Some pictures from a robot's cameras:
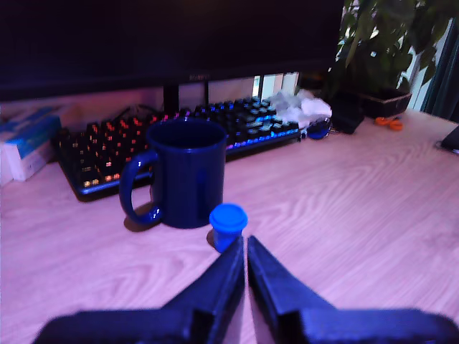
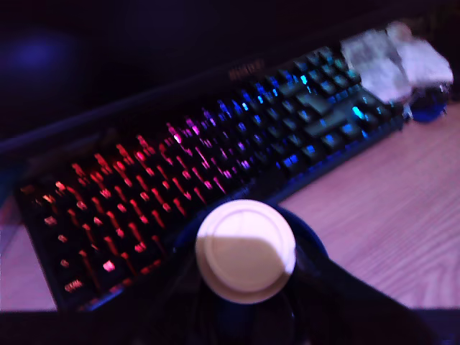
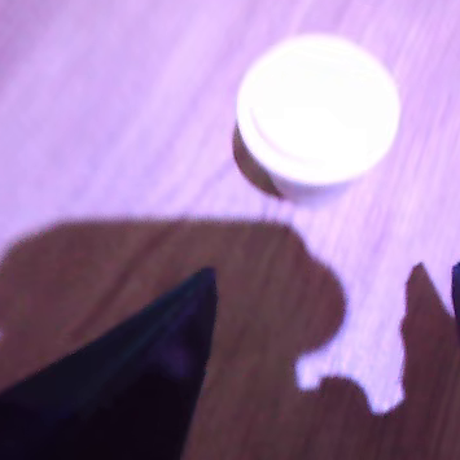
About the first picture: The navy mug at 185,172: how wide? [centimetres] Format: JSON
{"result_cm": 10.3}

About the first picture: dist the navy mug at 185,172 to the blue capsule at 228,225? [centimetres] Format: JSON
{"result_cm": 6.5}

